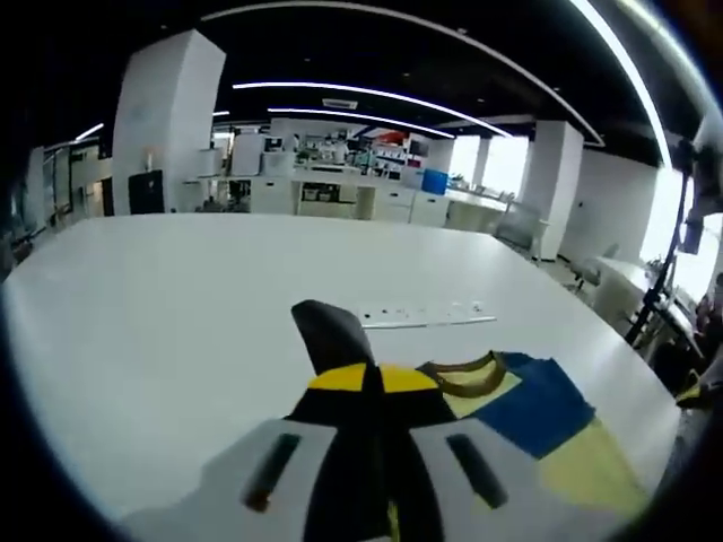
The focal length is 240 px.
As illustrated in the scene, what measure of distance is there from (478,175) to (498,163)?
0.70 meters

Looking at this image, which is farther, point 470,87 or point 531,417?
point 470,87

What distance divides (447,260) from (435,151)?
18.464 feet

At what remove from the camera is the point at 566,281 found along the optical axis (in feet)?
8.70

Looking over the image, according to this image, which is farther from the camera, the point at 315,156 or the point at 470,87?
the point at 315,156

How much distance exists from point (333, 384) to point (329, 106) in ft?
20.39

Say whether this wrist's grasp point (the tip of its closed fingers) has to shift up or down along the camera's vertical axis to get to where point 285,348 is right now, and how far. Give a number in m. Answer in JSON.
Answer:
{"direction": "down", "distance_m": 0.060}

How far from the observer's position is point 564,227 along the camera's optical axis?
3252 millimetres

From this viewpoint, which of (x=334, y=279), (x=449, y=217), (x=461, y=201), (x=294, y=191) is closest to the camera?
(x=334, y=279)

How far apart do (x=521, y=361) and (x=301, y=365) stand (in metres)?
0.34

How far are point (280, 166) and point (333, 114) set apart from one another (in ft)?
13.49

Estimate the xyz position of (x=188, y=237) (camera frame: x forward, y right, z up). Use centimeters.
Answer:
(56.1, -55.1, 8.8)

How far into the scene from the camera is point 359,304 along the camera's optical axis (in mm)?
416

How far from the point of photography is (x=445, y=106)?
403.9cm

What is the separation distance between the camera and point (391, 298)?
0.45m

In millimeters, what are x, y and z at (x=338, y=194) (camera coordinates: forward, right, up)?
(4655, -655, 1459)

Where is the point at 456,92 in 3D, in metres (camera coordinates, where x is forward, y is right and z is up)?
(3.319, 1.591, 3.227)

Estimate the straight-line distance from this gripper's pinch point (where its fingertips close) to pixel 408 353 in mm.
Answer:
218

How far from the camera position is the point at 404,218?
2338 millimetres

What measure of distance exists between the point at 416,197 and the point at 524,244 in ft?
4.47

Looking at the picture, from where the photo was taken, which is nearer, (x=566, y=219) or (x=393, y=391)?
(x=393, y=391)

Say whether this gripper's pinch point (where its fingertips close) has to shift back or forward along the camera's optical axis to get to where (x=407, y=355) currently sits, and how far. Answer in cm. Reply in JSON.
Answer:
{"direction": "forward", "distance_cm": 19.6}

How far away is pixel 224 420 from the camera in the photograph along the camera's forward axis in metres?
0.18

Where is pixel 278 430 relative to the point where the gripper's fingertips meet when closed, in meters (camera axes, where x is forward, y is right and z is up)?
(-0.065, -0.027, -0.003)

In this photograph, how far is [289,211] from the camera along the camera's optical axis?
6.977 ft

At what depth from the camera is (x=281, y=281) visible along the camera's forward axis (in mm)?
445

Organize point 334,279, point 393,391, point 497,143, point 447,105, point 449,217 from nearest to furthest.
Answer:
point 393,391 → point 334,279 → point 449,217 → point 447,105 → point 497,143
